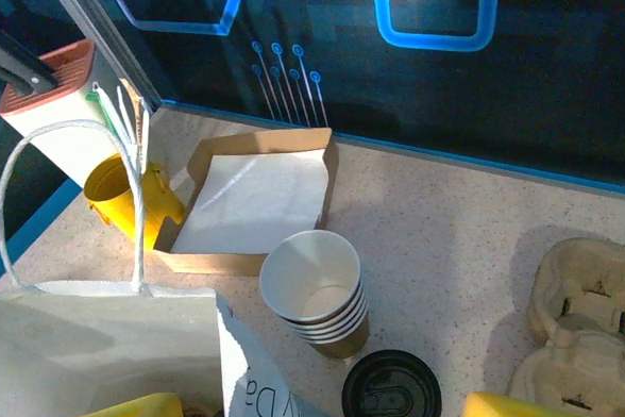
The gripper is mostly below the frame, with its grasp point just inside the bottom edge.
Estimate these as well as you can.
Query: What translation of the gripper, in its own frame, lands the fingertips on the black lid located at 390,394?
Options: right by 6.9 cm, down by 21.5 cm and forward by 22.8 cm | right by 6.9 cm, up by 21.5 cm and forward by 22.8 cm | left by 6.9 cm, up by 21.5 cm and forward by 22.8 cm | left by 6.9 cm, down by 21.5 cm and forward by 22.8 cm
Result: right by 6.9 cm, down by 21.5 cm and forward by 22.8 cm
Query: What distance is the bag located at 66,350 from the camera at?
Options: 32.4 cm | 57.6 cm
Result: 32.4 cm
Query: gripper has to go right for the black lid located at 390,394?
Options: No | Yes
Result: Yes
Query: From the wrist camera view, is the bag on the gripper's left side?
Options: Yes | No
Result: Yes
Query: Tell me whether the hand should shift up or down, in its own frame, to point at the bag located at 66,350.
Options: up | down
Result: down
